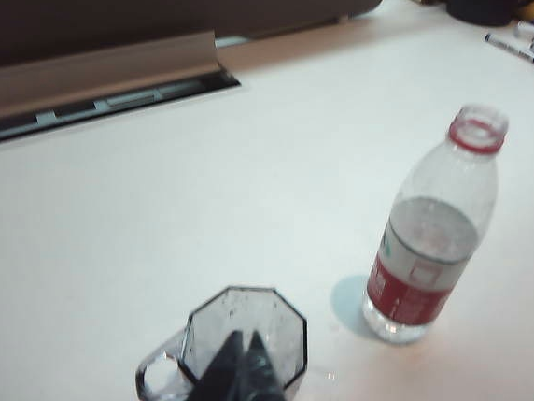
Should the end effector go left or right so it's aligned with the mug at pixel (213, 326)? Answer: My answer: left.
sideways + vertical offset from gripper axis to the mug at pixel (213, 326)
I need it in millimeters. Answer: In the gripper's frame, pointing the fingers straight at the mug at pixel (213, 326) calls for a shift of 44 millimeters left and 155 millimeters down.
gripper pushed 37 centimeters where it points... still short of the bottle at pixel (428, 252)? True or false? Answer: False
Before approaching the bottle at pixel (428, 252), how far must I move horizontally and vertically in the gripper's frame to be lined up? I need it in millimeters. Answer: It's 106 millimeters right and 110 millimeters down in the gripper's frame.
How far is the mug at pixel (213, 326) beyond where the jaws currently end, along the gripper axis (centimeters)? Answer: That'd be 14.4 centimeters.
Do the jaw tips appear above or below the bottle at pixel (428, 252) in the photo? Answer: The jaw tips appear below the bottle at pixel (428, 252) in the photo.
